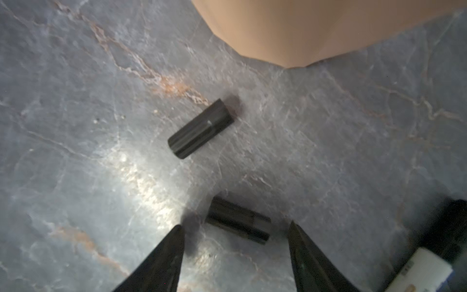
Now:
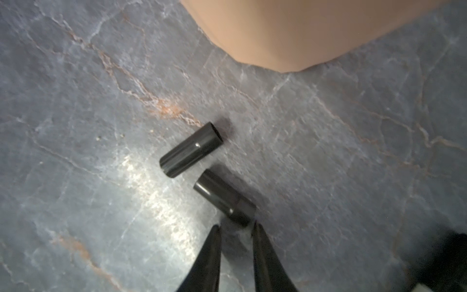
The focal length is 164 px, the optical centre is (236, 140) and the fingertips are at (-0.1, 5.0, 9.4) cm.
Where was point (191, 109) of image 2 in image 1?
[198, 86]
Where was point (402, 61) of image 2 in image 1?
[410, 35]
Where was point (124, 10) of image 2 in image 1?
out of view
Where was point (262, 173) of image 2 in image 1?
[273, 151]
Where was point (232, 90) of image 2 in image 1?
[241, 65]
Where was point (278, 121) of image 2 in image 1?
[288, 97]
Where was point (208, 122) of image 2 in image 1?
[218, 99]
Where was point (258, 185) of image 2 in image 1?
[269, 163]
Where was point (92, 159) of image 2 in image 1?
[91, 143]
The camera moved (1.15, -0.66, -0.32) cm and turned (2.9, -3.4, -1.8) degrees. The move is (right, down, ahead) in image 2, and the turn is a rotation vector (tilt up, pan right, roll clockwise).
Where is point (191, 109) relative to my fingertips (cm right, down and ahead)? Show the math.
Same point in image 1: (198, 86)
Lens distortion: small
Corrected for the turn = (198, 86) rotated by (-2.9, 3.4, 1.8) degrees = (210, 95)
Shift in x = 210 − 191 = 19 px
Pixels from centre = 210 − 236 = -26 px
Depth = (focal length × move right − pixels from centre × move ahead) / shift = (164 × 1.15 − (-26) × (-0.32)) / 19 = (188.6 − 8.32) / 19 = 180.28 / 19 = 9.5 cm
Right of the camera = (x − centre x) × depth / focal length = (191 − 236) × 9.5 / 164 = -2.6 cm
Down from the camera = (y − centre y) × depth / focal length = (109 − 140) × 9.5 / 164 = -1.8 cm
Offset = (right, down, depth) − fingertips = (-2.6, -1.8, 9.5) − (-0.1, 5.0, 9.4) = (-2.5, -6.8, 0.1) cm
Between the fingers? no
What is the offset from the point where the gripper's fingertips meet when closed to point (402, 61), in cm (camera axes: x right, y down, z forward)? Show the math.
Same point in image 1: (410, 35)
Lens distortion: small
Corrected for the turn = (410, 35) rotated by (-2.9, 3.4, 1.8) degrees = (429, 46)
Shift in x = 429 − 402 = 27 px
Pixels from centre = 429 − 236 = 193 px
Depth = (focal length × move right − pixels from centre × move ahead) / shift = (164 × 1.15 − 193 × (-0.32)) / 27 = (188.6 − (-61.76)) / 27 = 250.36 / 27 = 9.3 cm
Right of the camera ≈ 9.5 cm
Down from the camera ≈ -4.2 cm
Offset = (right, down, depth) − fingertips = (9.5, -4.2, 9.3) − (-0.1, 5.0, 9.4) = (9.6, -9.2, -0.1) cm
Between the fingers? no
